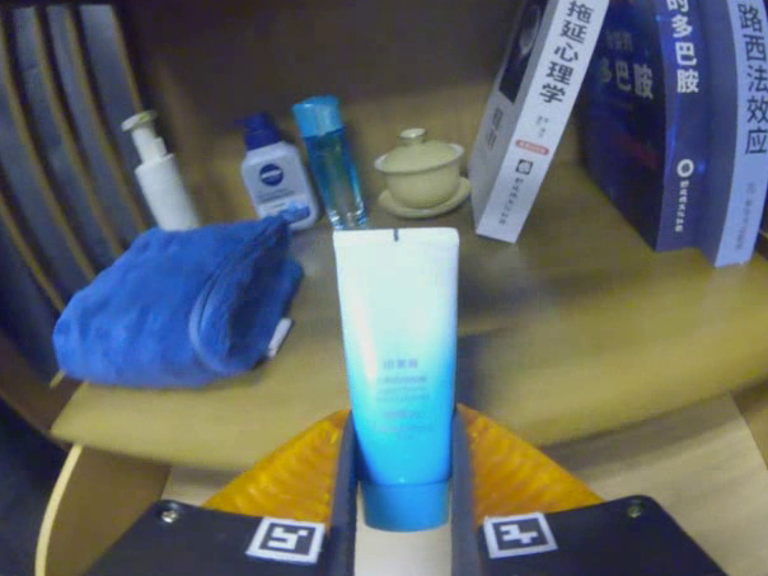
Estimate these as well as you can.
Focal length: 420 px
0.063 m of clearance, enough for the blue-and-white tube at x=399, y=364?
Yes

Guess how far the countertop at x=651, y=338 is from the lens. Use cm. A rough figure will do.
19 cm

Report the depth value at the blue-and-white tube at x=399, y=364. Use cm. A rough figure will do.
12 cm

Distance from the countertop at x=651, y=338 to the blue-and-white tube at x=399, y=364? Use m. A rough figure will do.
0.15 m

